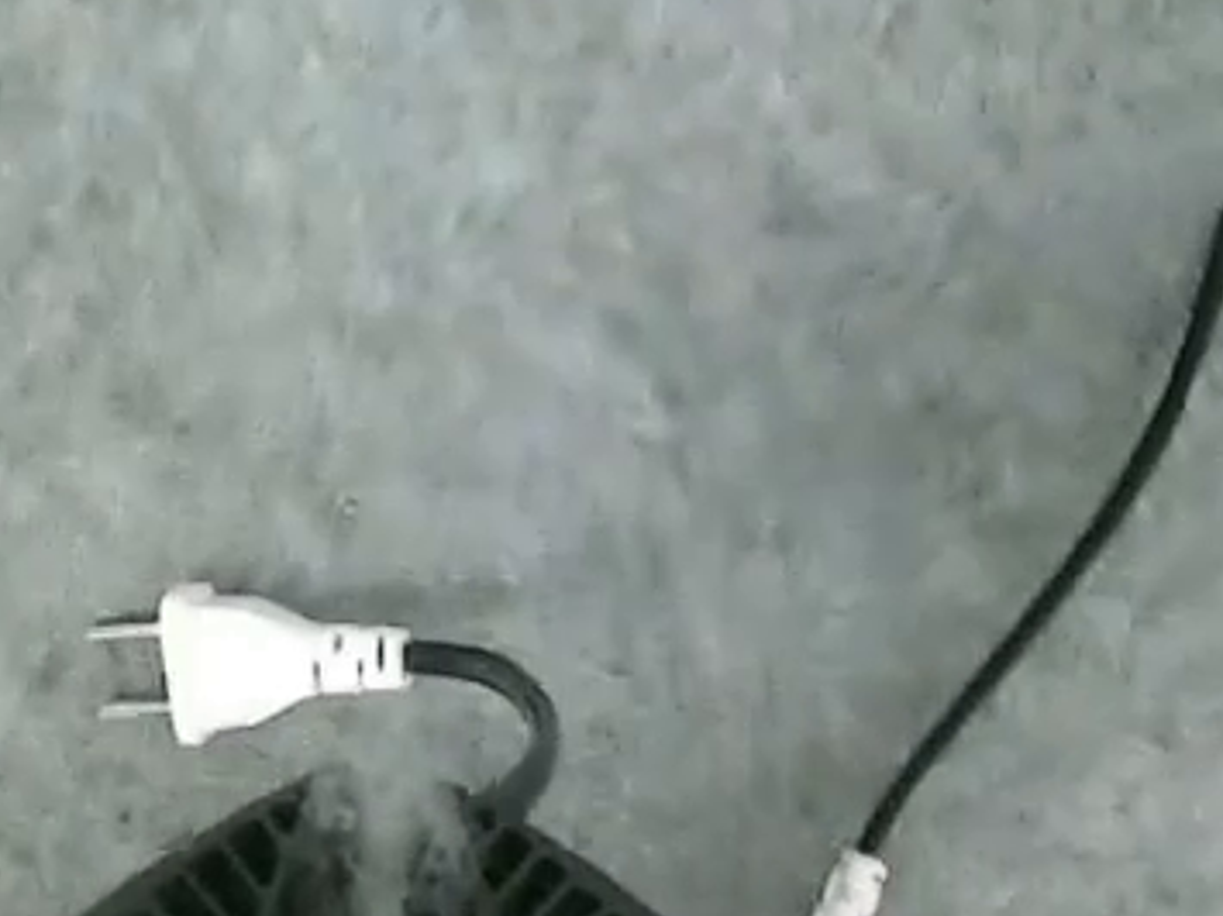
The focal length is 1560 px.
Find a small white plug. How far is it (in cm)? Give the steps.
Location: (242, 659)
Edges: (234, 596), (268, 719)
Size in the image = √((268 − 234)² + (719 − 596)²) = 128 px
Physical size ≈ 2.1 cm
Distance = focal length × physical size ÷ size in the image = 1560 × 2.1 ÷ 128 = 25.6 cm
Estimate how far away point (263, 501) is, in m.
0.257
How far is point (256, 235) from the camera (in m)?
0.247
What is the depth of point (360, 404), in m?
0.256
